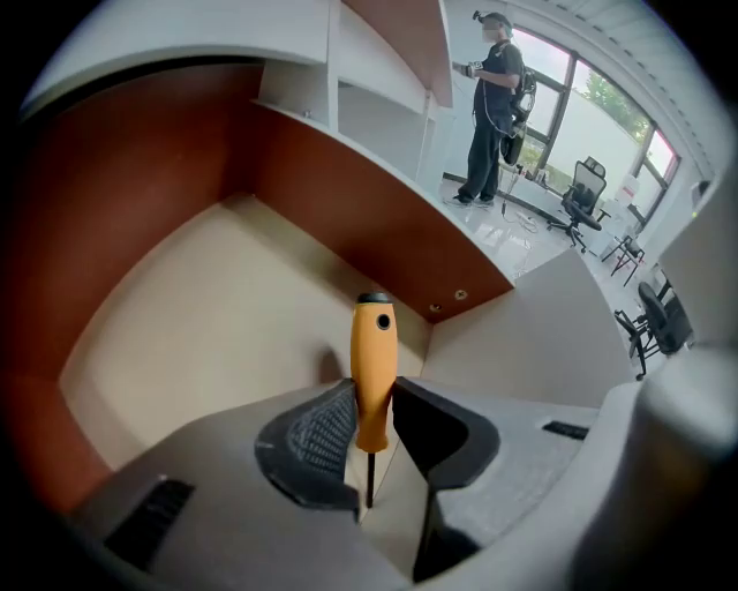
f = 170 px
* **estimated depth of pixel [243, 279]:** 130 millimetres.
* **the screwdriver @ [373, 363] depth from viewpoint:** 101 millimetres.
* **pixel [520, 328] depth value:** 101 millimetres.
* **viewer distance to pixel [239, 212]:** 149 millimetres.
